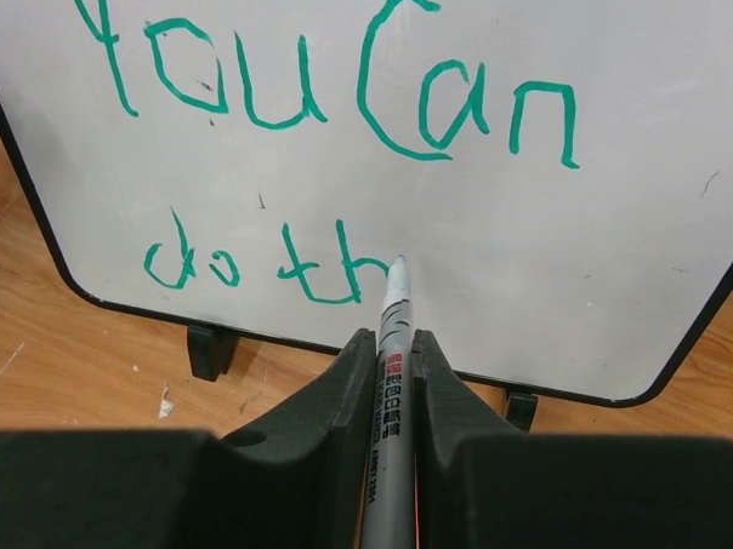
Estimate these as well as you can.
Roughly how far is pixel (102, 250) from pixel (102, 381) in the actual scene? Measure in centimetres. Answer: 8.2 centimetres.
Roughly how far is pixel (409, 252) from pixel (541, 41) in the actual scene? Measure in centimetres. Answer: 9.3 centimetres.
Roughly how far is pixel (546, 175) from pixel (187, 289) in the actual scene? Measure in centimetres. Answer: 17.5 centimetres.
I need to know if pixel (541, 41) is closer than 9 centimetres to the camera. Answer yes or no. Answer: No.
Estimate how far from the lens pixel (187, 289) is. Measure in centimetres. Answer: 26.1 centimetres.
